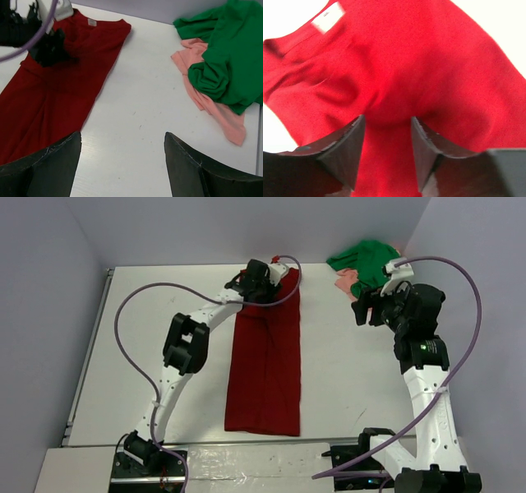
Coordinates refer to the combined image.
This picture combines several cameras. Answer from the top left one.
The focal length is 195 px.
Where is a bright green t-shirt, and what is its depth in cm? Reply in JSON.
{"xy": [238, 49], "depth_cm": 42.5}
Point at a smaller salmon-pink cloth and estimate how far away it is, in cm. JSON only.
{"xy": [214, 110], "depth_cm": 44.2}
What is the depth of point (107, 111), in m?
0.468
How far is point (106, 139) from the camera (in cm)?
44.4
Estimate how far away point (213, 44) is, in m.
0.455
